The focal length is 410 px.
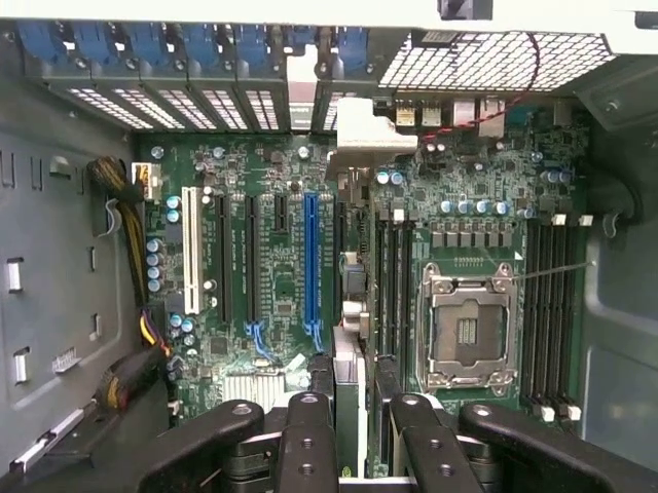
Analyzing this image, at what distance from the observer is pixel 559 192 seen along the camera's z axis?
29.7cm

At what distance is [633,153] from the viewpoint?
10.17 inches

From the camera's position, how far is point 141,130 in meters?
0.267

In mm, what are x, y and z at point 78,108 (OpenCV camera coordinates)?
(-130, -75, 208)

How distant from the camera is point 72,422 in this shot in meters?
0.196

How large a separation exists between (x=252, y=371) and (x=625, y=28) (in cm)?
27.9

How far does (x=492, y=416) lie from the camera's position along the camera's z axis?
9.8 centimetres

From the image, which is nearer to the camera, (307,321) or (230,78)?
(230,78)

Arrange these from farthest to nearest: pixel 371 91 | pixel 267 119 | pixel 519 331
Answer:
pixel 519 331, pixel 267 119, pixel 371 91

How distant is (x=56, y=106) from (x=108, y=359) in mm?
144

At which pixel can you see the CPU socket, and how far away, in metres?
(469, 329), 0.298 metres

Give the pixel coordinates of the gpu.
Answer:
(350, 339)

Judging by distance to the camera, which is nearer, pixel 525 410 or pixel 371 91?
pixel 371 91

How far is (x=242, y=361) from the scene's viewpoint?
0.953ft

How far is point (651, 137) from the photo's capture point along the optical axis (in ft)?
0.796

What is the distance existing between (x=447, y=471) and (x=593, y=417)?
29.4 cm

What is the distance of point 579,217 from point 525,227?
3.5 centimetres

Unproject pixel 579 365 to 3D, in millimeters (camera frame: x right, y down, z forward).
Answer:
(193, 87, 307)

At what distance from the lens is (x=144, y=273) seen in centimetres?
27.6
